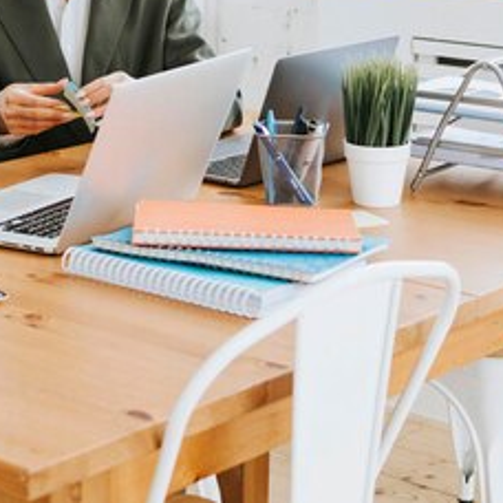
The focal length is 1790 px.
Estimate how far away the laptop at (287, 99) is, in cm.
244.7
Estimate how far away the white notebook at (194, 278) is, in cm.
198.0
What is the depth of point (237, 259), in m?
2.020
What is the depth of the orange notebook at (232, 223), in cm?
207.4
